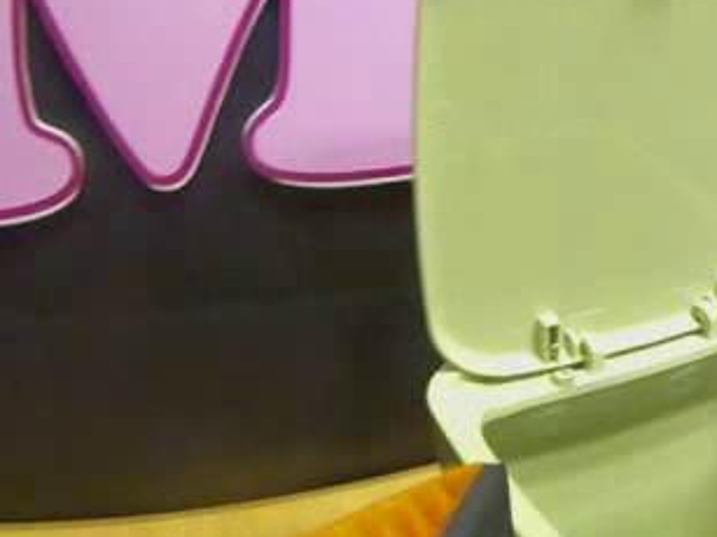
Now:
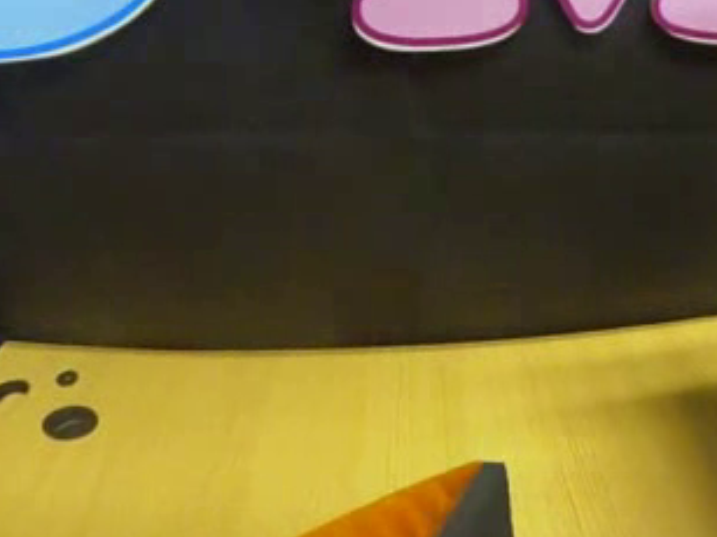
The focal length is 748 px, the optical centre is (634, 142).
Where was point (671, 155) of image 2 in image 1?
[305, 322]
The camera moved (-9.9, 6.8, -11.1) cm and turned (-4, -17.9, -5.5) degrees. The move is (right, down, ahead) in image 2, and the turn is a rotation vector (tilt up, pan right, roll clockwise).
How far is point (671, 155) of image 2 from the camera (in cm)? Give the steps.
In image 1: (305, 322)
Lens distortion: too large to triangulate
Depth by eye ≈ 57.2 cm
